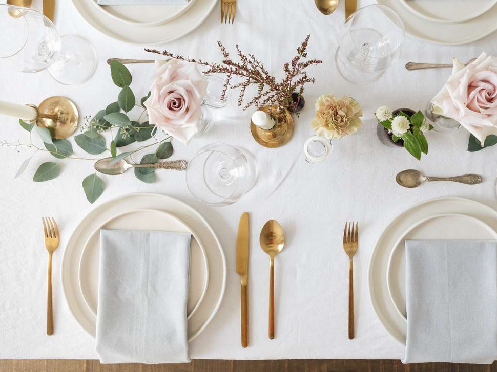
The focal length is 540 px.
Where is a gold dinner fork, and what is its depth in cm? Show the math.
Pixel: (50, 248)
Opposite edges: (48, 334), (50, 216)
Apparent span = √((50 − 48)² + (334 − 216)²) = 118 px
Real span ≈ 20.2 cm
Depth = focal length × real span ÷ apparent span = 540 × 20.2 ÷ 118 = 92.4 cm
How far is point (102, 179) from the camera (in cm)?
91.9
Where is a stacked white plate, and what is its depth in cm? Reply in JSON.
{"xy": [449, 11], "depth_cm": 91.1}
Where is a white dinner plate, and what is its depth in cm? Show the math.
Pixel: (135, 205)
Opposite edges: (64, 251), (225, 262)
Apparent span = √((225 − 64)² + (262 − 251)²) = 161 px
Real span ≈ 27.4 cm
Depth = focal length × real span ÷ apparent span = 540 × 27.4 ÷ 161 = 91.9 cm
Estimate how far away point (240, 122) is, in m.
0.915
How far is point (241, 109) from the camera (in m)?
0.911
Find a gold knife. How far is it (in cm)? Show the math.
Pixel: (244, 274)
Opposite edges: (244, 211), (244, 346)
Apparent span = 346 − 211 = 135 px
Real span ≈ 22.8 cm
Depth = focal length × real span ÷ apparent span = 540 × 22.8 ÷ 135 = 91.2 cm
